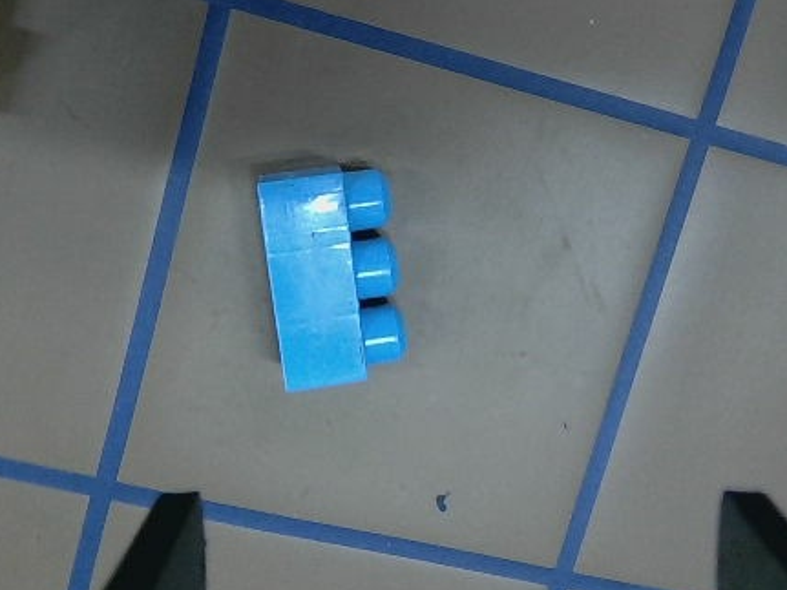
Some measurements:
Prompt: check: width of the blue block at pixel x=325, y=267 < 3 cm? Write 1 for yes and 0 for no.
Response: 0

